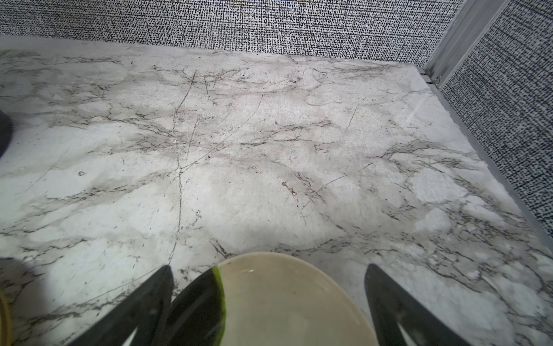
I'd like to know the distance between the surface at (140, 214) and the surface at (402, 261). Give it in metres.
about 0.234 metres
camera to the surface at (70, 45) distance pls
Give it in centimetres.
about 36.4 centimetres
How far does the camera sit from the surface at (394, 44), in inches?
about 13.2 inches
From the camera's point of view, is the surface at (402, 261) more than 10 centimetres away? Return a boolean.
true
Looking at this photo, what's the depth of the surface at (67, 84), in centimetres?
about 29.3 centimetres
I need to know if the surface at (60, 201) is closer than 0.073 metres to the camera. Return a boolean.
false
